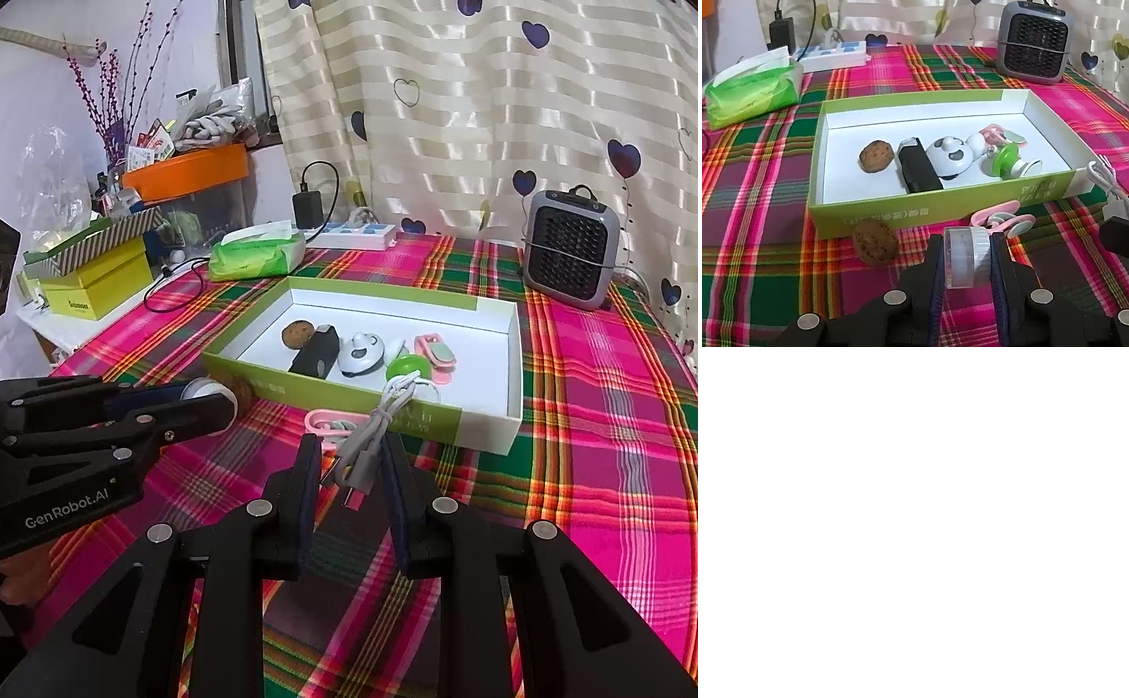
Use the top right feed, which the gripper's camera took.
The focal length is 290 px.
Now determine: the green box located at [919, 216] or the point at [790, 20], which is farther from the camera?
the point at [790, 20]
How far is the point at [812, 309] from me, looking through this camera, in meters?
approximately 0.158 meters
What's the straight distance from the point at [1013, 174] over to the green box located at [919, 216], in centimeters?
approximately 8.7 centimeters
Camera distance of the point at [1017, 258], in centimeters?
approximately 18.6 centimeters
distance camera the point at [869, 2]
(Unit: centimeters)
approximately 46.9 centimeters
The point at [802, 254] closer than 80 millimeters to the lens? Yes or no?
no
